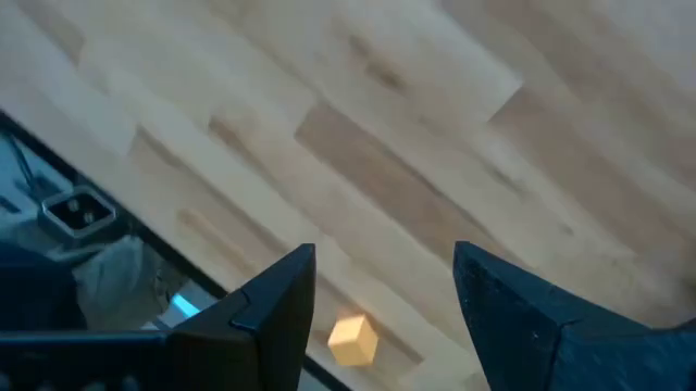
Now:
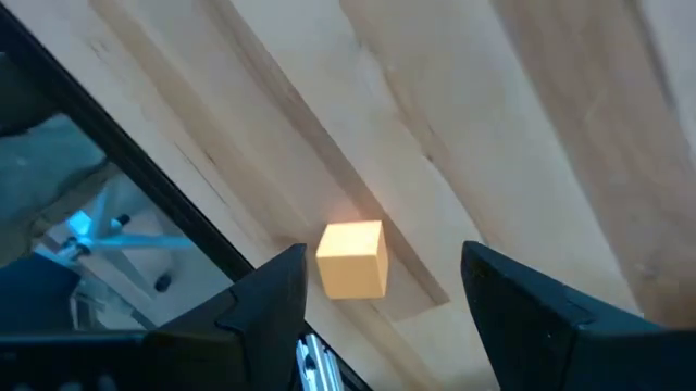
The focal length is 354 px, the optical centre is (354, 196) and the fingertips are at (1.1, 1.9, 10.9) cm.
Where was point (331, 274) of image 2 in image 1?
[339, 351]
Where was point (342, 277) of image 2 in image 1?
[344, 354]
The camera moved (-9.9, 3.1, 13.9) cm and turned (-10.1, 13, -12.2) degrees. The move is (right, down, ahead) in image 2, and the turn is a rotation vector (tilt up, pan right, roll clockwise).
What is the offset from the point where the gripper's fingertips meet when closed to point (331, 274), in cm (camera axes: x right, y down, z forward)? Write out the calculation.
Same point in image 1: (339, 351)
Lens distortion: small
Without the rotation = (339, 351) rotated by (10.1, -13, 12.2) degrees = (234, 272)
Disparity in x = 234 − 331 = -97 px
Pixels from centre = 234 − 354 = -120 px
Depth = (focal length × move right − pixels from centre × move ahead) / disparity = (354 × (-9.9) − (-120) × 13.9) / (-97) = (-3504.6 − (-1668)) / (-97) = -1836.6 / (-97) = 18.9 cm
Right of the camera = (x − centre x) × depth / focal length = (331 − 354) × 18.9 / 354 = -1.2 cm
Down from the camera = (y − centre y) × depth / focal length = (274 − 196) × 18.9 / 354 = 4.2 cm
Offset = (right, down, depth) − fingertips = (-1.2, 4.2, 18.9) − (1.1, 1.9, 10.9) = (-2.3, 2.3, 8.0) cm
Between the fingers? no
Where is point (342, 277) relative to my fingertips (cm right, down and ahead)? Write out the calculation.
Same point in image 1: (344, 354)
Lens distortion: small
Without the rotation = (344, 354) rotated by (10.1, -13, 12.2) degrees = (239, 275)
Disparity in x = 239 − 342 = -103 px
Pixels from centre = 239 − 354 = -115 px
Depth = (focal length × move right − pixels from centre × move ahead) / disparity = (354 × (-9.9) − (-115) × 13.9) / (-103) = (-3504.6 − (-1598.5)) / (-103) = -1906.1 / (-103) = 18.5 cm
Right of the camera = (x − centre x) × depth / focal length = (342 − 354) × 18.5 / 354 = -0.6 cm
Down from the camera = (y − centre y) × depth / focal length = (277 − 196) × 18.5 / 354 = 4.2 cm
Offset = (right, down, depth) − fingertips = (-0.6, 4.2, 18.5) − (1.1, 1.9, 10.9) = (-1.7, 2.3, 7.6) cm
Between the fingers? no
